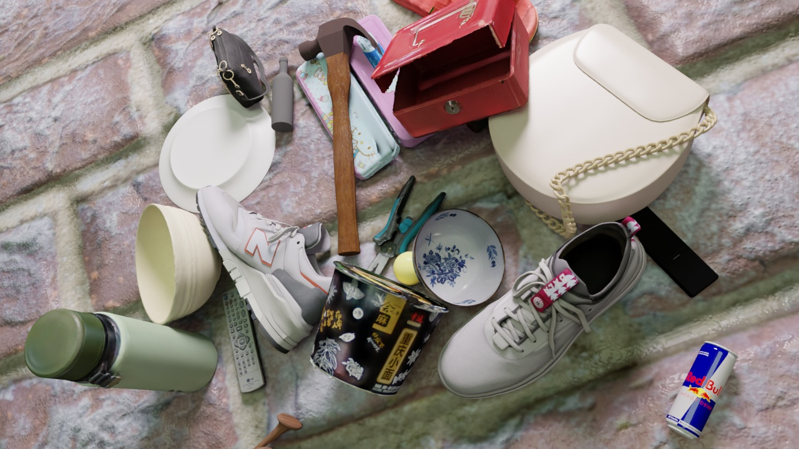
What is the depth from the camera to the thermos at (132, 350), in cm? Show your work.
Edges: (27, 336), (216, 366)
Actual size across the line of sight ≈ 21.2 cm
Size in pixels = √((216 − 27)² + (366 − 336)²) = 191 px
Focal length ≈ 570 px
Distance from the camera = focal length × actual size ÷ size in pixels = 570 × 21.2 ÷ 191 = 63.3 cm
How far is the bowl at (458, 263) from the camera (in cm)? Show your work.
Edges: (458, 208), (458, 306)
Actual size across the line of sight ≈ 11.2 cm
Size in pixels = 306 − 208 = 98 px
Distance from the camera = focal length × actual size ÷ size in pixels = 570 × 11.2 ÷ 98 = 65.1 cm
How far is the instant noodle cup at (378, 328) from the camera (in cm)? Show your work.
Edges: (334, 262), (448, 309)
Actual size across the line of sight ≈ 13.5 cm
Size in pixels = √((448 − 334)² + (309 − 262)²) = 123 px
Distance from the camera = focal length × actual size ÷ size in pixels = 570 × 13.5 ÷ 123 = 62.6 cm
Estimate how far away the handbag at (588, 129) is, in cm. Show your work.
Edges: (657, 55), (539, 217)
Actual size across the line of sight ≈ 22.4 cm
Size in pixels = √((657 − 539)² + (217 − 55)²) = 200 px
Distance from the camera = focal length × actual size ÷ size in pixels = 570 × 22.4 ÷ 200 = 63.8 cm
